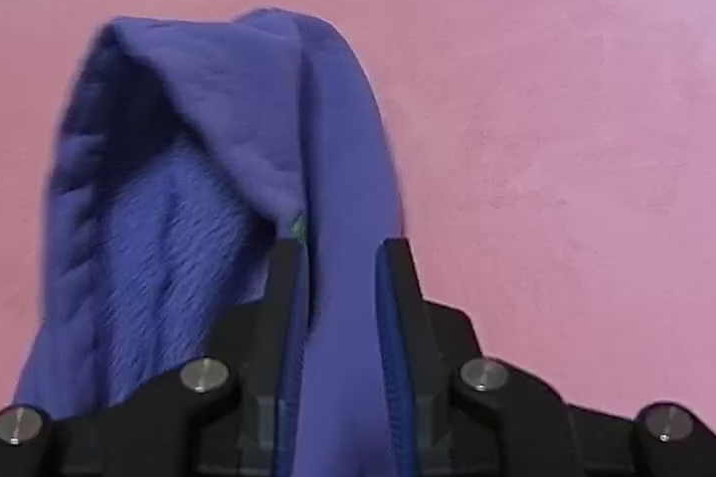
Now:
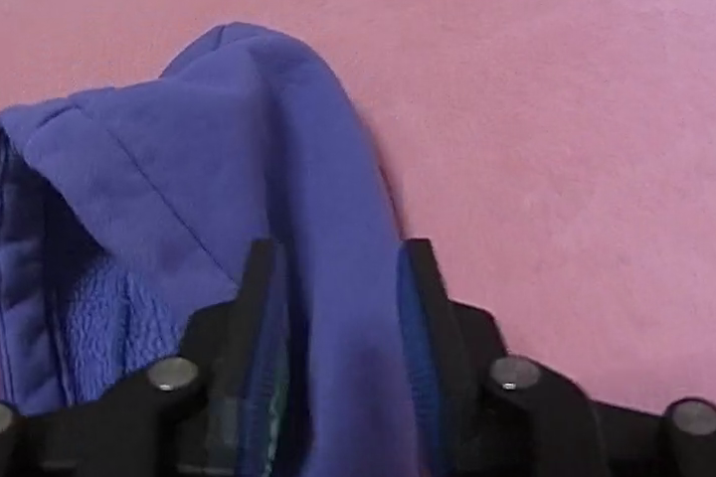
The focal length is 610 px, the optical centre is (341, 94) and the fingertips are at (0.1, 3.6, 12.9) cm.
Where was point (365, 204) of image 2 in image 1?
[366, 144]
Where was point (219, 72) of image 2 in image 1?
[272, 27]
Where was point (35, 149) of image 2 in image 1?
[145, 42]
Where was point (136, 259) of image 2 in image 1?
[213, 133]
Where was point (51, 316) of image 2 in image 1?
[98, 207]
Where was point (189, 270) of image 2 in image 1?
[248, 150]
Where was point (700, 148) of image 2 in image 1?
[623, 131]
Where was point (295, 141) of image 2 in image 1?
[319, 95]
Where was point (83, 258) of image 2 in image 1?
[137, 160]
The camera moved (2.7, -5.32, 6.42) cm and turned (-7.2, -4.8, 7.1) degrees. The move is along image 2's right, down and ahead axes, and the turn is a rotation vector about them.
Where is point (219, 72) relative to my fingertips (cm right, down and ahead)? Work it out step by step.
Same point in image 1: (272, 27)
Lens distortion: small
Corrected for the turn = (272, 27) rotated by (7.2, 4.8, -7.1) degrees = (310, -45)
Shift in y = -45 − 72 = -117 px
Pixels from centre = -45 − 94 = -139 px
Depth = (focal length × move down − pixels from centre × move ahead) / shift = (610 × (-5.32) − (-139) × 6.42) / (-117) = (-3245.2 − (-892.38)) / (-117) = -2352.82 / (-117) = 20.1 cm
Right of the camera = (x − centre x) × depth / focal length = (219 − 341) × 20.1 / 610 = -4.0 cm
Down from the camera = (y − centre y) × depth / focal length = (72 − 94) × 20.1 / 610 = -0.7 cm
Offset = (right, down, depth) − fingertips = (-4.0, -0.7, 20.1) − (0.1, 3.6, 12.9) = (-4.1, -4.3, 7.2) cm
Would the fingertips close on that exact spot? no
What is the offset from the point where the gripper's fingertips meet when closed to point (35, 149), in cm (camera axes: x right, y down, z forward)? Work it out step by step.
Same point in image 1: (145, 42)
Lens distortion: large, but it has little effect on this depth
Corrected for the turn = (145, 42) rotated by (7.2, 4.8, -7.1) degrees = (188, -13)
Shift in y = -13 − 149 = -162 px
Pixels from centre = -13 − 94 = -107 px
Depth = (focal length × move down − pixels from centre × move ahead) / shift = (610 × (-5.32) − (-107) × 6.42) / (-162) = (-3245.2 − (-686.94)) / (-162) = -2558.26 / (-162) = 15.8 cm
Right of the camera ≈ -8.7 cm
Down from the camera ≈ 1.6 cm
Offset = (right, down, depth) − fingertips = (-8.7, 1.6, 15.8) − (0.1, 3.6, 12.9) = (-8.8, -2.0, 2.9) cm
Would the fingertips close on that exact spot? no
